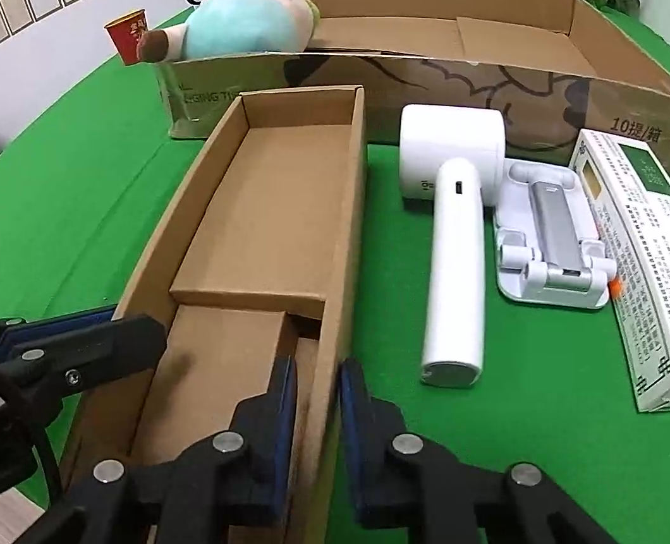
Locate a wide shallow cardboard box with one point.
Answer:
[649, 111]

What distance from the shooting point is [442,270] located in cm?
15.8

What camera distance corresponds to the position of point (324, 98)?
21.2 centimetres

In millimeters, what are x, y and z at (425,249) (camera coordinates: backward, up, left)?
(-203, 12, -48)

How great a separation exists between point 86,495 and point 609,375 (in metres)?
0.205

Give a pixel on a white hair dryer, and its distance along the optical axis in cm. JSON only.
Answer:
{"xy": [456, 231], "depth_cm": 16.5}

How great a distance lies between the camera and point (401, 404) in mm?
156

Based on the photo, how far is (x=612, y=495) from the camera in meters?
0.116

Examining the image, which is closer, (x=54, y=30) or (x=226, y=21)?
(x=226, y=21)

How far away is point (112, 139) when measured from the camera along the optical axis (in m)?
0.308

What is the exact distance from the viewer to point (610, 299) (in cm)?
17.5

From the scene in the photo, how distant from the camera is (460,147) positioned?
18.3cm

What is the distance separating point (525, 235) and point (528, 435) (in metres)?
0.102

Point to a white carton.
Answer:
(661, 262)

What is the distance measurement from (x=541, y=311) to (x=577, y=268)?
0.029 m

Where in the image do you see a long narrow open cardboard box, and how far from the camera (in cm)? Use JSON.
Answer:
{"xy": [276, 205], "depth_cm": 18.7}

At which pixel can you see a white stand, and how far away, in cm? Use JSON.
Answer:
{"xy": [555, 231], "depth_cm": 17.7}

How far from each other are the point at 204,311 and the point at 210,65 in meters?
0.165

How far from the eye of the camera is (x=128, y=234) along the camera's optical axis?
0.737 ft

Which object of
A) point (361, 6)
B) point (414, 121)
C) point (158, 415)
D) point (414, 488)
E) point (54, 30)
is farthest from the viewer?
point (54, 30)

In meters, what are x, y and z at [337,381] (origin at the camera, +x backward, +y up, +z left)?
(-0.116, -0.034, -0.001)

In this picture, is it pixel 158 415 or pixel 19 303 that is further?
pixel 19 303
